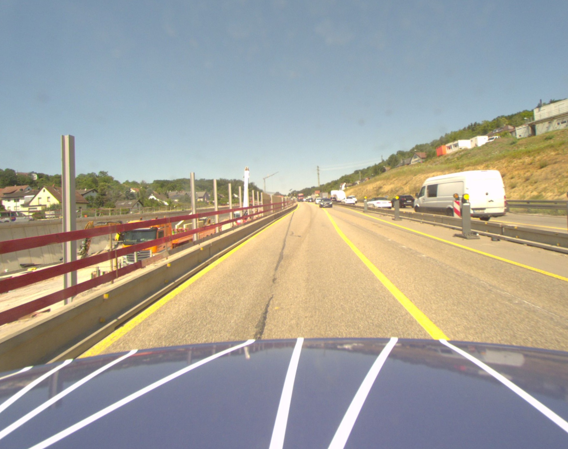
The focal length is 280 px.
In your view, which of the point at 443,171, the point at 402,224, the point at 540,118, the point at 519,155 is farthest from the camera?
the point at 540,118

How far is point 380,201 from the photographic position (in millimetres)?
27772

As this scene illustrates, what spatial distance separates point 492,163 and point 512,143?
24332 mm

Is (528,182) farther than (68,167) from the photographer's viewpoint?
Yes

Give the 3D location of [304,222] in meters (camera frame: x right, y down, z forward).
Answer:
(1.45, -0.16, 18.07)

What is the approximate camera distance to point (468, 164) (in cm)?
3969

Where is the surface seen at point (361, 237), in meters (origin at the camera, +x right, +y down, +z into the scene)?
(3.10, 0.49, 10.76)

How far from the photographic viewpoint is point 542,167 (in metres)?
24.6

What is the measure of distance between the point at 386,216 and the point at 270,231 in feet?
33.5

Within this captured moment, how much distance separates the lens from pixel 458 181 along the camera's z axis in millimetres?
13224

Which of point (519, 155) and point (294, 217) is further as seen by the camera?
point (519, 155)

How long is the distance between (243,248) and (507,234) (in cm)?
840

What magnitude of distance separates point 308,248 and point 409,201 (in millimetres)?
24753

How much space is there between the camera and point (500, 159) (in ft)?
109

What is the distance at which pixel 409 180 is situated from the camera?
58072mm

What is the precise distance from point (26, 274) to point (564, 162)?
4945 centimetres

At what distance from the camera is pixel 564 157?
23432mm

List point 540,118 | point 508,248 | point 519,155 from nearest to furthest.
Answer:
point 508,248
point 519,155
point 540,118

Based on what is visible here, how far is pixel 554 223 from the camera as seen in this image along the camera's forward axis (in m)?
12.4

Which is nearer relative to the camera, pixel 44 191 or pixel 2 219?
pixel 2 219

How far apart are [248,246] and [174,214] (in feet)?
195

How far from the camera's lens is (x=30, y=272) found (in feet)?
93.3

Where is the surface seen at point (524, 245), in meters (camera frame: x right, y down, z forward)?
(6.75, 0.59, 7.39)
